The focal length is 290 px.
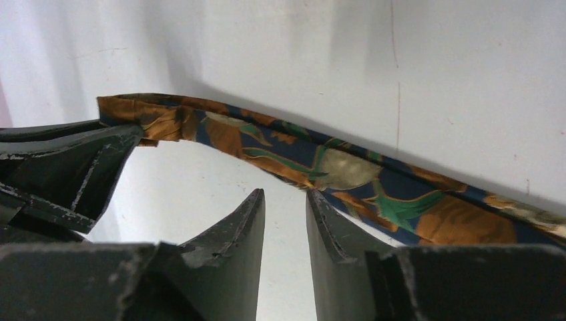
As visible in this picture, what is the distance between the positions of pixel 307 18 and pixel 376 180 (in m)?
0.12

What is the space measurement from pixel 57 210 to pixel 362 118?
200mm

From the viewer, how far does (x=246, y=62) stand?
0.737 feet

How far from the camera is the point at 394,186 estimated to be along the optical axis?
6.84 inches

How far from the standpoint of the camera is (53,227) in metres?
0.18

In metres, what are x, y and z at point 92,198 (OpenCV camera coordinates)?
(-0.135, 0.027, 0.199)

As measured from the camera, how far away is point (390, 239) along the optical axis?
0.19 m

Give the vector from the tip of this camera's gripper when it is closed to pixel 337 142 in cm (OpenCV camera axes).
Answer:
(3.6, -3.1, 4.8)

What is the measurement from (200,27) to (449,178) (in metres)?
0.22

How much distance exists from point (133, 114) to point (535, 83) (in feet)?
0.83

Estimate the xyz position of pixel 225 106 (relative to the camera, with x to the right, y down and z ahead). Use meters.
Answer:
(-0.050, -0.045, 0.239)

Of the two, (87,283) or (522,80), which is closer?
(87,283)

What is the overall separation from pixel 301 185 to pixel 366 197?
50 millimetres

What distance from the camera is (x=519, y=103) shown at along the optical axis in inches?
5.66

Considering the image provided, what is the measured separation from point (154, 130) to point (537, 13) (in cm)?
25.0

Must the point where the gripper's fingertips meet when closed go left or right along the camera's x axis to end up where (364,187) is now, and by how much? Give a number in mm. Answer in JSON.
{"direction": "right", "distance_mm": 51}

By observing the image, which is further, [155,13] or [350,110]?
[155,13]

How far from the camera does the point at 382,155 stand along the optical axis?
0.605ft

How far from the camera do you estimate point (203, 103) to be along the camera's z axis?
0.799 ft

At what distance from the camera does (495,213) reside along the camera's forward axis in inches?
6.03

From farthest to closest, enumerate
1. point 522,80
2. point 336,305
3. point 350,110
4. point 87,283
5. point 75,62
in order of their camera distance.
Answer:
point 75,62 → point 350,110 → point 522,80 → point 336,305 → point 87,283

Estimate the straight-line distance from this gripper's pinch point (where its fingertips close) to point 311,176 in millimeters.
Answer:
55

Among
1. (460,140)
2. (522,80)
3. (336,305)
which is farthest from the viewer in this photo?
(460,140)

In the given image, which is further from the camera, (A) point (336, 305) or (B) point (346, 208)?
(B) point (346, 208)

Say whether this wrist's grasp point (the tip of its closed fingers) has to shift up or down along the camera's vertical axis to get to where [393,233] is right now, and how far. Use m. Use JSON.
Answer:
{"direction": "down", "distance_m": 0.028}

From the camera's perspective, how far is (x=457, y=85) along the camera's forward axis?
0.16 meters

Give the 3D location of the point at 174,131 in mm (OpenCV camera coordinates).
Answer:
(-94, -25, 242)
